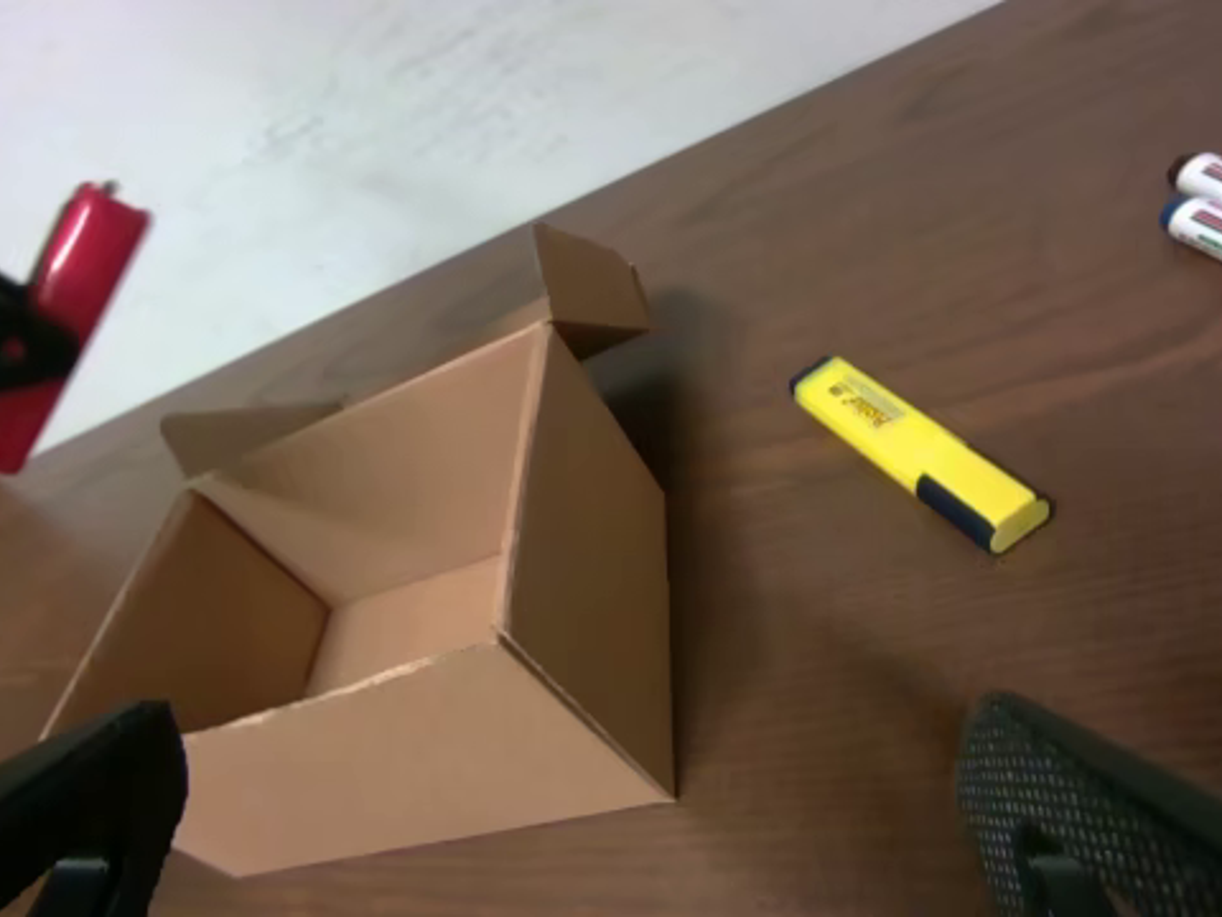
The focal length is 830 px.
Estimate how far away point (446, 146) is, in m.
0.610
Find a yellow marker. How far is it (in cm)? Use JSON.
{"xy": [989, 505], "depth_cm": 25.0}
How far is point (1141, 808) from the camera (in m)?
0.066
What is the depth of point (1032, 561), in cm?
24.7
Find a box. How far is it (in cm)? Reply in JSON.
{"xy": [390, 620], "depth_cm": 39.2}
